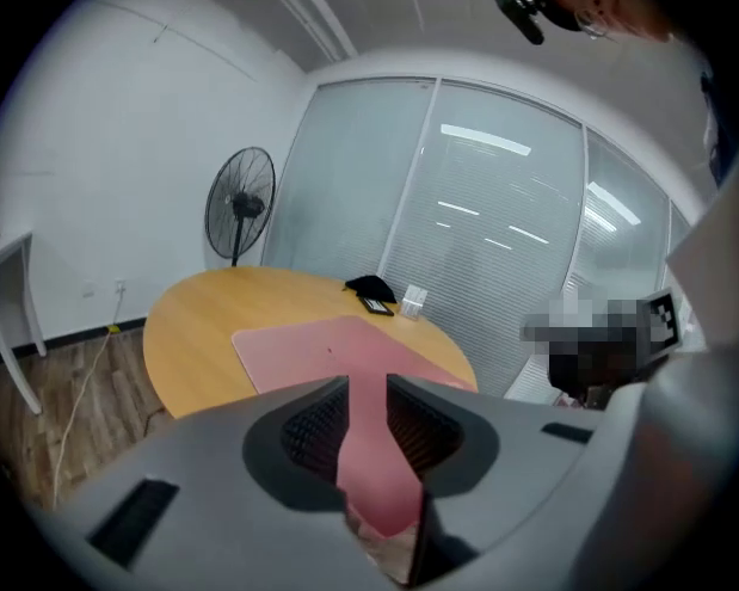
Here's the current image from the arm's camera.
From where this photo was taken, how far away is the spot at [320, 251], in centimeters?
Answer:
119.4 cm
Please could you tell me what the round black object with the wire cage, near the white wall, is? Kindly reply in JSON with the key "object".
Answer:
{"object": "fan"}
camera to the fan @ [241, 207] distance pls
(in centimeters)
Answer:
92.8 cm
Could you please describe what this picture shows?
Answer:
A wide-angle view past a grey gripper shows a room with a rounded wooden table, a pink mat on top of it, a black fan by a white wall, and tall glass panels behind.
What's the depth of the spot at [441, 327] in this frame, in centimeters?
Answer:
101.8 cm
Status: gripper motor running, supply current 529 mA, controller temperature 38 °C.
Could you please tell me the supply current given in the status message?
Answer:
The supply current is 529 mA.
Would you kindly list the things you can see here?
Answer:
I can see a wooden table, a pink mat, a black fan, a small dark cloth-like item, a small clear item, glass panels, a cable and part of a gripper.
